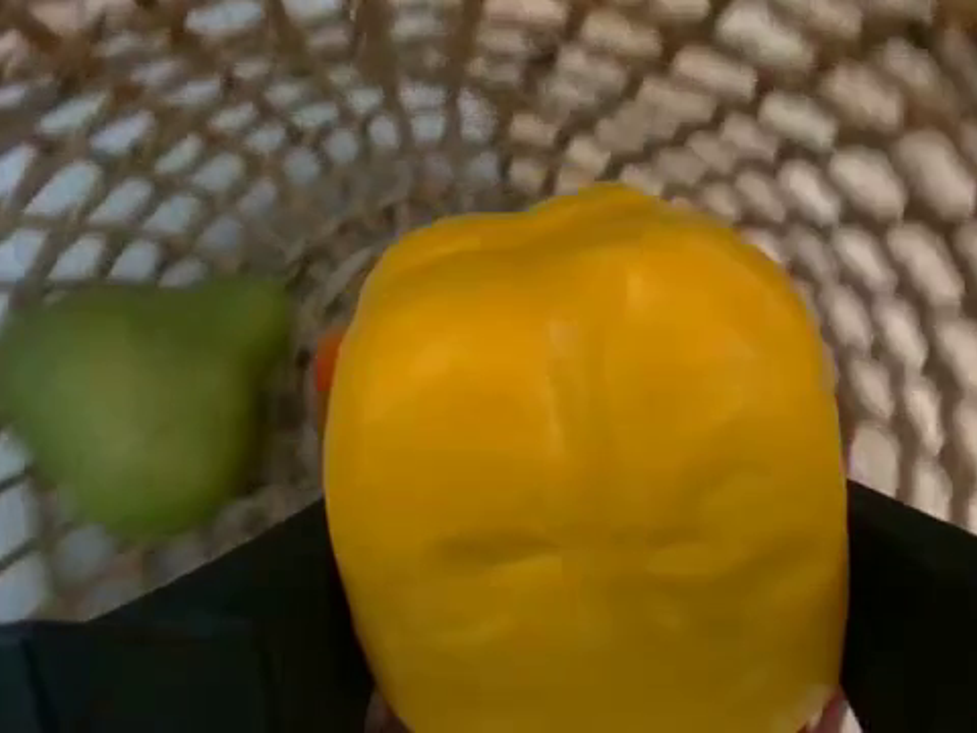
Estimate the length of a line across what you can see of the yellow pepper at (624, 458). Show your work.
Real size ≈ 5.9 cm
Edge pixels: (324, 458), (841, 458)
Size in the image = 841 − 324 = 517 px
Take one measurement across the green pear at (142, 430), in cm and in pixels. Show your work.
Real size ≈ 7.6 cm
Edge pixels: (133, 286), (149, 542)
Size in the image = √((149 − 133)² + (542 − 286)²) = 256 px
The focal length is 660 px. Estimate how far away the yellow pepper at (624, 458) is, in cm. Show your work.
Distance = focal length × real size ÷ size in the image = 660 × 5.9 ÷ 517 = 7.5 cm
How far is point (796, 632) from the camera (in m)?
0.076
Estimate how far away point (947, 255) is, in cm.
16.3
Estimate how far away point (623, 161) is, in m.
0.241
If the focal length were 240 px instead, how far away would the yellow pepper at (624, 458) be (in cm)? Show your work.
Distance = focal length × real size ÷ size in the image = 240 × 5.9 ÷ 517 = 2.7 cm
